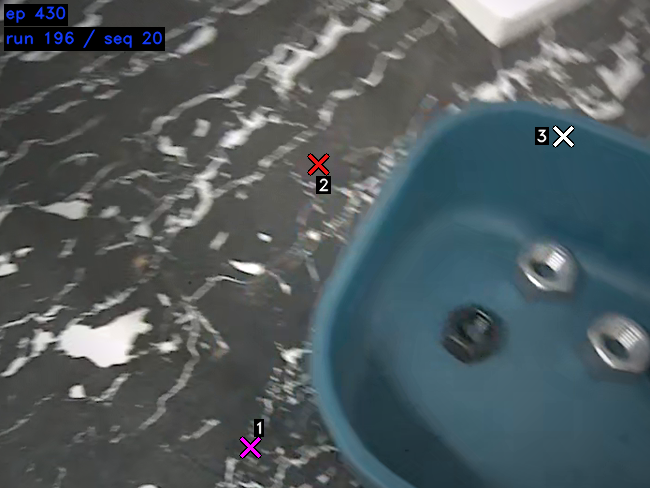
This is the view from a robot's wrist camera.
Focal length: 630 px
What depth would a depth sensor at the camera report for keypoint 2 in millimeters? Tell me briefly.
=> Keypoint 2 sits about 336 millimeters away.
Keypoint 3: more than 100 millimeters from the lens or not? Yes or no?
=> yes
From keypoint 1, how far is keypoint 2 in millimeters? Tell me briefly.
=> I'd say 144 millimeters.
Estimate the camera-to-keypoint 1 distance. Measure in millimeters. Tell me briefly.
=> Maybe 260 millimeters.
